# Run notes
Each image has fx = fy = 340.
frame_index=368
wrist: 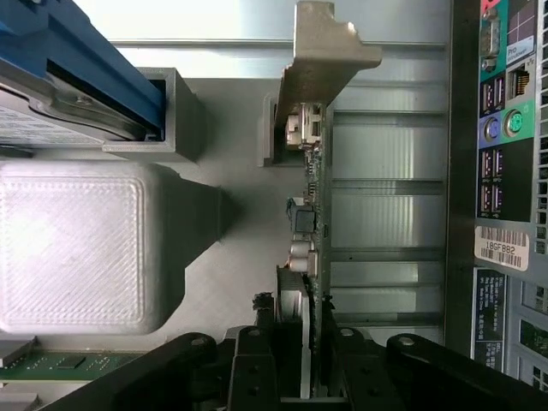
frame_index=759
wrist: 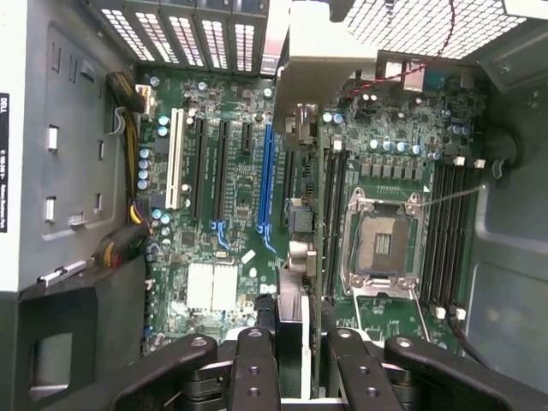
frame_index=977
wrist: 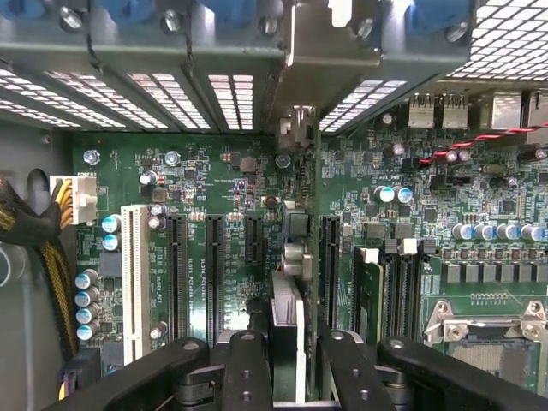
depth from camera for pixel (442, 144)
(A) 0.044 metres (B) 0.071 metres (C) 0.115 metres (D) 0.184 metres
D

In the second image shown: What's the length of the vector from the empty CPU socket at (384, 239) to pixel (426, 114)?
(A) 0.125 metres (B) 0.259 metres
A

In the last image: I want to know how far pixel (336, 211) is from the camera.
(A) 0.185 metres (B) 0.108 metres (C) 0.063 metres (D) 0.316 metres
A

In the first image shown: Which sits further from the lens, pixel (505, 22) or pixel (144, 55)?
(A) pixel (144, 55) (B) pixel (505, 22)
A

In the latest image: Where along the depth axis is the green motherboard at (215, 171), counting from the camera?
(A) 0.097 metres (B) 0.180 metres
B

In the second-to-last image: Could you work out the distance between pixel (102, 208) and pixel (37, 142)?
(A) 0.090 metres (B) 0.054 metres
A

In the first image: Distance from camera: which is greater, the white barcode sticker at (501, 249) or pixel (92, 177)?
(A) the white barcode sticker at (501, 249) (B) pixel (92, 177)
A

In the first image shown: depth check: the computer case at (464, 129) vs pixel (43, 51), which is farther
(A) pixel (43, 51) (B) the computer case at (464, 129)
B

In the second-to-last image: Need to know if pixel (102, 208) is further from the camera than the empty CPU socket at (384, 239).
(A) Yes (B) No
B

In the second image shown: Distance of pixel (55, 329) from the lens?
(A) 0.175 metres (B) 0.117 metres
A

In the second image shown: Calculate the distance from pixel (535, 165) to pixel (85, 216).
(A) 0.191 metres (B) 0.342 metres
B

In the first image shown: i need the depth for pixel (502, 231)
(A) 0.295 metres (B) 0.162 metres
B

